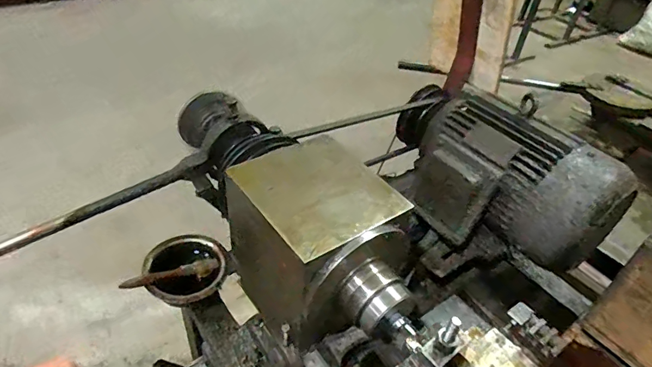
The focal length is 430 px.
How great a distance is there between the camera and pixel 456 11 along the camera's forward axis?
0.914m

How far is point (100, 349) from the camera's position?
4.610 feet

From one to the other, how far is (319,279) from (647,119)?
1.105 m

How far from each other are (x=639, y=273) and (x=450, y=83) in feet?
2.086

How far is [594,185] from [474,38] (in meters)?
0.447

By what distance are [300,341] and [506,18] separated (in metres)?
0.704

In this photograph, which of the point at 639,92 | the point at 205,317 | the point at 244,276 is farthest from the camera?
the point at 639,92

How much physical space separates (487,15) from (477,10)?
0.026m

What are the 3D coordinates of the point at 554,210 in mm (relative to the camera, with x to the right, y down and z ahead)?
(323, 38, 613)

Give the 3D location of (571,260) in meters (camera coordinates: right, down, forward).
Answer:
(0.365, 0.115, 0.646)

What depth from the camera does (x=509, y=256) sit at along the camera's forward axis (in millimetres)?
871

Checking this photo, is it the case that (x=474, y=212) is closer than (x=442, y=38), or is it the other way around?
(x=474, y=212)

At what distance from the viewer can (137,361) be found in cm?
138.2

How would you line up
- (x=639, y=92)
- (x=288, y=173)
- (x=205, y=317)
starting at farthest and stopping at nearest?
(x=639, y=92), (x=205, y=317), (x=288, y=173)

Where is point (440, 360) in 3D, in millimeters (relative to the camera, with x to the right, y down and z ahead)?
(113, 174, 426)

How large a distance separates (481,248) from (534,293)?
0.784 metres

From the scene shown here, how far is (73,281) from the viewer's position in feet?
5.227

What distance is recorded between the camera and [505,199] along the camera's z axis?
65.9 cm

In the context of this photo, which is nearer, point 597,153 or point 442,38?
point 597,153

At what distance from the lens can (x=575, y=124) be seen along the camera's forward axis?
4.305 feet

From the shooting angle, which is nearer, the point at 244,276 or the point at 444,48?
the point at 244,276

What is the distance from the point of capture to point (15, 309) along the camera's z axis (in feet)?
4.972

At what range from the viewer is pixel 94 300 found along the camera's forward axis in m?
1.598
